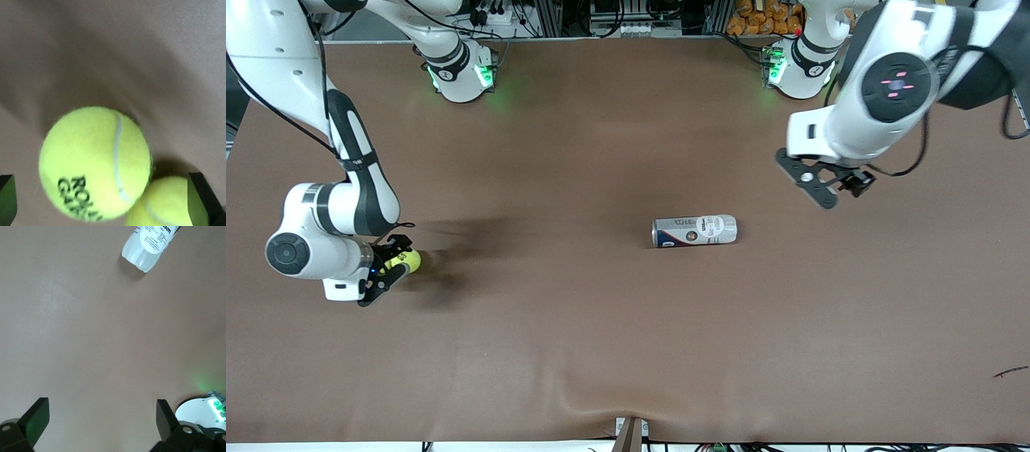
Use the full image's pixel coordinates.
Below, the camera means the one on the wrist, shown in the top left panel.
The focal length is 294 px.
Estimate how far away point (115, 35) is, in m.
0.181
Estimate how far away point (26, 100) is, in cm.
20.2
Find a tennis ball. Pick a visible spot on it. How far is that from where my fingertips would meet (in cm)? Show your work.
Where the fingertips would meet: pixel (101, 184), depth ≈ 16.4 cm
Tennis ball: pixel (96, 164), depth ≈ 14.6 cm
Ahead = object depth - fingertip depth = 14.6 - 16.4 = -1.8 cm
Right of the fingertips ≈ -0.2 cm
Down from the fingertips ≈ -1.6 cm
Total distance = √(ahead² + right² + down²) = √((-1.8)² + (-0.2)² + (-1.6)²) = 2.4 cm
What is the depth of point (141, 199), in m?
0.186
